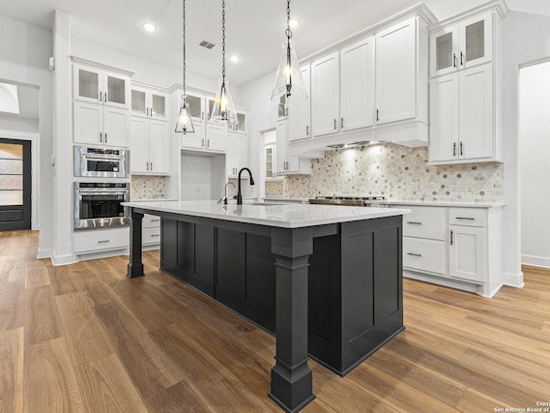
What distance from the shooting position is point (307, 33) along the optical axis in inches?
179

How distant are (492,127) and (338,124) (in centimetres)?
172

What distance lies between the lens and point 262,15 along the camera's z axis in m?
4.05

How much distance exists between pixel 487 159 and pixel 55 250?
534cm

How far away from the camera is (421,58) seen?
329 cm

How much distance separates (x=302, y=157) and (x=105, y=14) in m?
3.40

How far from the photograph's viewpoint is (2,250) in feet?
16.0

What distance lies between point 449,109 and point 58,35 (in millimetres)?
4957

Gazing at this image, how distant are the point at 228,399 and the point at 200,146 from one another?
15.6 feet

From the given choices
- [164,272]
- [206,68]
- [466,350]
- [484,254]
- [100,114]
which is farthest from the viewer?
[206,68]

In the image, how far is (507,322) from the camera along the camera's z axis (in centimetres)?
225

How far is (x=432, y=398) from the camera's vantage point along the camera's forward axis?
1.40 metres

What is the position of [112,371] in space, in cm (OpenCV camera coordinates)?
(-88, 89, 157)

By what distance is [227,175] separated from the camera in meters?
6.01

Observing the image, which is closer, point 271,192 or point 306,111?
point 306,111

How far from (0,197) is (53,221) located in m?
4.47

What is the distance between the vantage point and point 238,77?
245 inches

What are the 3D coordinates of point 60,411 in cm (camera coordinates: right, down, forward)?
(-94, 90, 127)

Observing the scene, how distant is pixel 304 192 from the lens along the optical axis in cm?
526

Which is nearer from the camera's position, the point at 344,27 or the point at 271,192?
the point at 344,27

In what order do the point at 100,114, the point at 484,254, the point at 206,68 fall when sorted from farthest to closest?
the point at 206,68
the point at 100,114
the point at 484,254

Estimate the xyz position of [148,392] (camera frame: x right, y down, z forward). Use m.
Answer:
(-0.61, 0.90, 1.41)

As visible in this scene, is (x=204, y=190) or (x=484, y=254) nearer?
(x=484, y=254)
